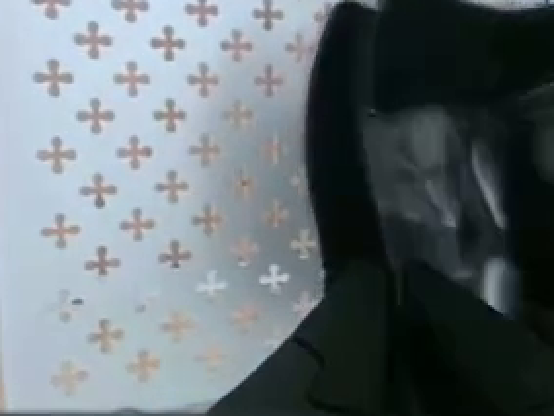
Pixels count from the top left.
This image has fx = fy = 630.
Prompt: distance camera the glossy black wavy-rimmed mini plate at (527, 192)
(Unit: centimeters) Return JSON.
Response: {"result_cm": 13.7}

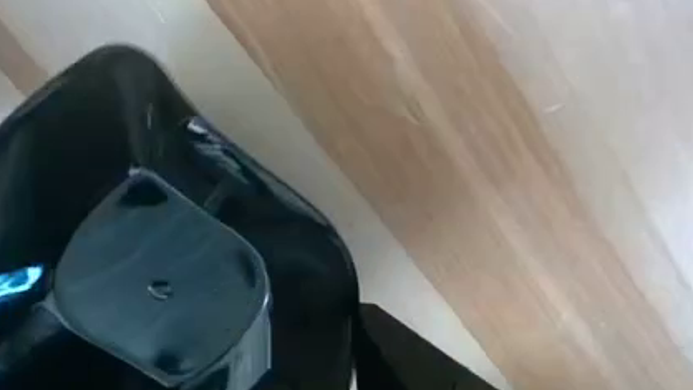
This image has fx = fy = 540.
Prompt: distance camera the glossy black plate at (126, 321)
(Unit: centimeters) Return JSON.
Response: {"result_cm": 9.3}

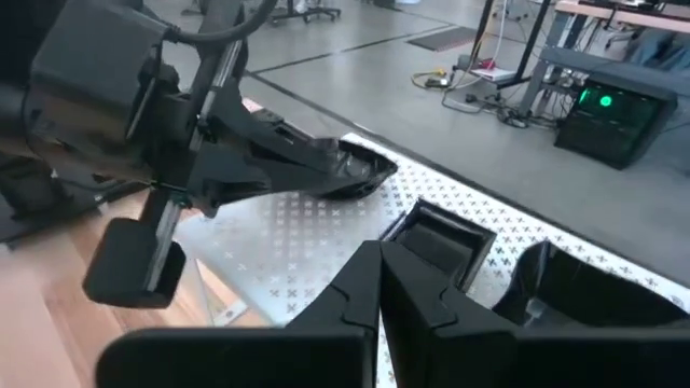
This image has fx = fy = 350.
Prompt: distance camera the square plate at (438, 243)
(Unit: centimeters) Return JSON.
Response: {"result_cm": 25.0}

